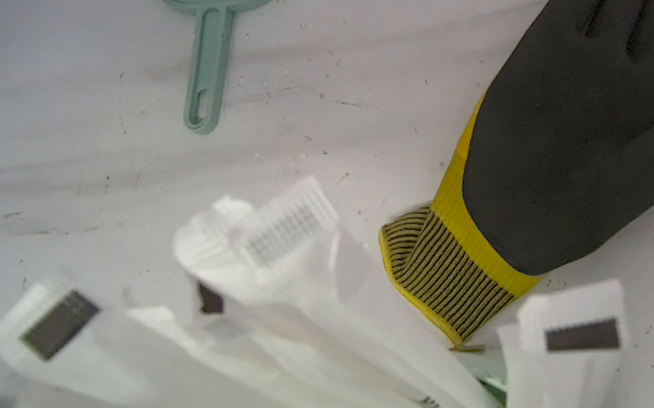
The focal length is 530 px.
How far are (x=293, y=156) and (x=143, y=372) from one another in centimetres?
25.8

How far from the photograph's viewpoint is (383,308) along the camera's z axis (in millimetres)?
94

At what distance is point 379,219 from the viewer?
310 millimetres

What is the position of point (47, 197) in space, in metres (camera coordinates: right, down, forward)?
(-0.181, -0.002, 0.430)

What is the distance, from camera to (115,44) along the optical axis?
1.421 ft

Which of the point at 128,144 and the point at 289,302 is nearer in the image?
the point at 289,302

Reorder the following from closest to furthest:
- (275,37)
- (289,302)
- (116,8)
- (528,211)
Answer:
1. (289,302)
2. (528,211)
3. (275,37)
4. (116,8)

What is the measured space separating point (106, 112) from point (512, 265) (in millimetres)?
302

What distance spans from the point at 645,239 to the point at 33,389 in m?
0.25

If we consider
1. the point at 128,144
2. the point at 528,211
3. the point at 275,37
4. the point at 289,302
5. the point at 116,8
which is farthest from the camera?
the point at 116,8

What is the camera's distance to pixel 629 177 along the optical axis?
0.22m

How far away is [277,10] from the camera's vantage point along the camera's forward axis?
0.38 metres

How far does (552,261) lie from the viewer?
24.2cm

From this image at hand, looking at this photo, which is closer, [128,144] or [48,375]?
[48,375]

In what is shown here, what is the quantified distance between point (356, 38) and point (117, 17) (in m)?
0.19

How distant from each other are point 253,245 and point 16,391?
1.55 inches

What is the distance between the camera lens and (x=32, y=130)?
0.45 meters

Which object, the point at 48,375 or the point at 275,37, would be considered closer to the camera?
the point at 48,375

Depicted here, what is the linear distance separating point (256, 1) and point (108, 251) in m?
0.18

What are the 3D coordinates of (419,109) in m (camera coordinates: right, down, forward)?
(0.056, -0.052, 0.314)

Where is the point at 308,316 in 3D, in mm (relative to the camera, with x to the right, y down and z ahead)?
(-2, 17, 89)

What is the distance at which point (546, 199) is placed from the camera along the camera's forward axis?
249 mm

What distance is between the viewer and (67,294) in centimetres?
8.7
